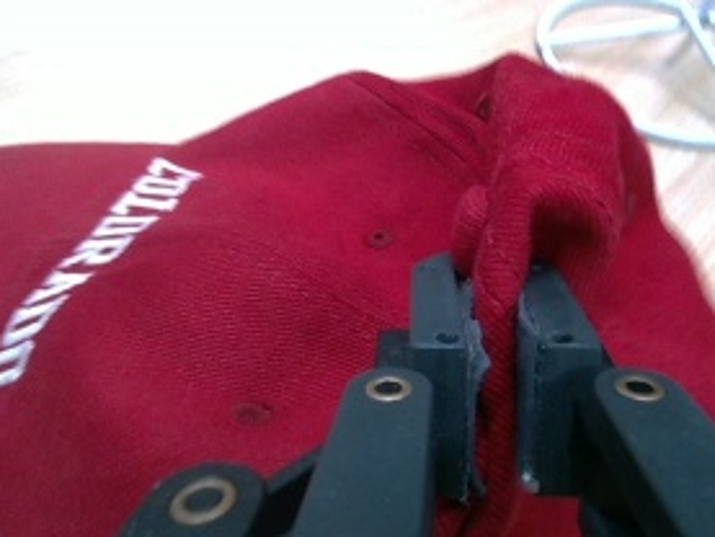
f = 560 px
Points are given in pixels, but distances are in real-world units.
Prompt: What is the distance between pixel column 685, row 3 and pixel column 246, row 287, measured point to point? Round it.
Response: Around 33 cm.

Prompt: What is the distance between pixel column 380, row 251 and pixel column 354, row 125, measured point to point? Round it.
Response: Around 5 cm.

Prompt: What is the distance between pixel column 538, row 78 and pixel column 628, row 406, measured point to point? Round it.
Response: Around 10 cm.

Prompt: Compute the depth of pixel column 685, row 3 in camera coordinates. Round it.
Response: Around 33 cm.

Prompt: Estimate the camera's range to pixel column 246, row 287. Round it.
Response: Around 16 cm.

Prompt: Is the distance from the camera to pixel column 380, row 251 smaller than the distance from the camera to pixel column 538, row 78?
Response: No.

